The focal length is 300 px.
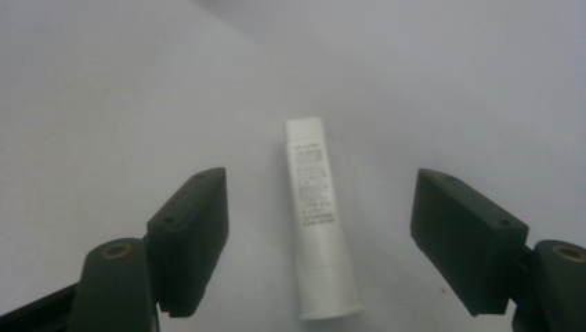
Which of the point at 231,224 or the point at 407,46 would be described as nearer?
the point at 231,224

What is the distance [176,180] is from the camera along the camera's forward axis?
157mm

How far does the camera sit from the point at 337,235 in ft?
0.40

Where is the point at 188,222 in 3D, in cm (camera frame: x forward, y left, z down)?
(6.8, 2.4, 1.3)

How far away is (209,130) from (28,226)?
10.1 cm

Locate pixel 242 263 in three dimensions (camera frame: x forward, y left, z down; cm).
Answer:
(14.2, 2.4, 4.6)

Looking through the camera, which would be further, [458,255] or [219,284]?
[219,284]

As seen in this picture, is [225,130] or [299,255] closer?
[299,255]

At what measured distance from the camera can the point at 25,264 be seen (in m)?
0.14

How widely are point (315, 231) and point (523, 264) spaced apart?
7.2 cm

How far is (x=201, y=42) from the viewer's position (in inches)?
7.48

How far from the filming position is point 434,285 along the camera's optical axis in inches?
5.42

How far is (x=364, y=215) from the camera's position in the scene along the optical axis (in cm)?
15.0

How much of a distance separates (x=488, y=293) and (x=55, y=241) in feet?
0.59

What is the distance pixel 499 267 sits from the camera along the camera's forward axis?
6.6 cm

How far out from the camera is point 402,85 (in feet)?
0.58

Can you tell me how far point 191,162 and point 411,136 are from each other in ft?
0.40

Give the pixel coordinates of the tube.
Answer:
[314,213]
